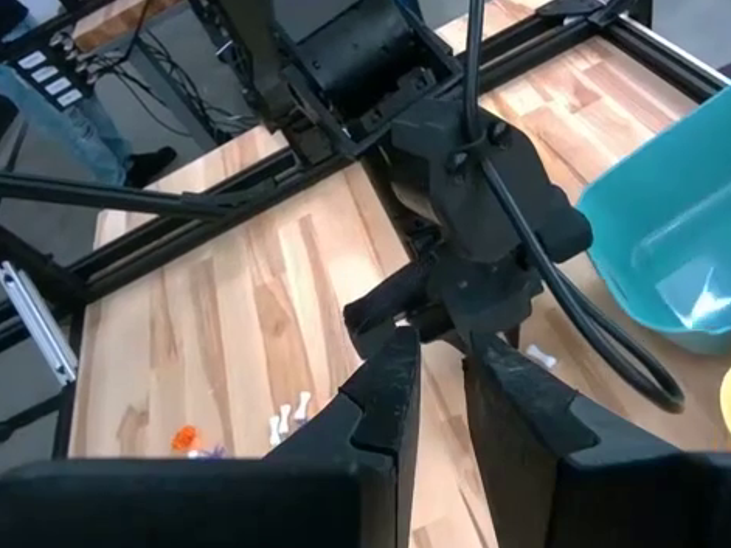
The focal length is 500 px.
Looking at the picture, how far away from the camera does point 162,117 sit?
233.2 centimetres

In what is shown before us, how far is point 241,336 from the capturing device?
53.3 cm

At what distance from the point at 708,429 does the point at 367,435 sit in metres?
0.349

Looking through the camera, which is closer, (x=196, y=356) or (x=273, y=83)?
(x=273, y=83)

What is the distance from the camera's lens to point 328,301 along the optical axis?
20.12 inches

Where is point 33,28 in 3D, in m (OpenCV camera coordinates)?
(-0.987, -0.732, 1.555)

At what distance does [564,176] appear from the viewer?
0.480m

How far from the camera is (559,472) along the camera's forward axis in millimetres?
59

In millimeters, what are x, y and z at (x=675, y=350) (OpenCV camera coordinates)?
(227, 56, 350)

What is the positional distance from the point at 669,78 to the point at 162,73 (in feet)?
4.851

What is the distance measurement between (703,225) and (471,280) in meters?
0.247

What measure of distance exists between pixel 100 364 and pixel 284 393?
0.861ft

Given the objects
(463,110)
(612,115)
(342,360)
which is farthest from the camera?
(612,115)

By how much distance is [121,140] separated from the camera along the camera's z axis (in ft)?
7.576

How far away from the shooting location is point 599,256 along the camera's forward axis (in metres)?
0.367

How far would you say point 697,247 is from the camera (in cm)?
38.2

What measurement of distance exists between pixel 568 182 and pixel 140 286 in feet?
1.711

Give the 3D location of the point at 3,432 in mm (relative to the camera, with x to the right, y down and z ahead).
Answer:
(-1302, 573, 1906)

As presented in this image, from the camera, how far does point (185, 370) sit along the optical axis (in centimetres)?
53.7

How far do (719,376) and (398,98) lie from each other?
0.946ft

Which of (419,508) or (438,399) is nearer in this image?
(419,508)

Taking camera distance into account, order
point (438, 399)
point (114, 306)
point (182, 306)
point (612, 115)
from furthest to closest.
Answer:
1. point (114, 306)
2. point (182, 306)
3. point (612, 115)
4. point (438, 399)

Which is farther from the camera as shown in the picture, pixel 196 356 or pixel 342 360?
pixel 196 356
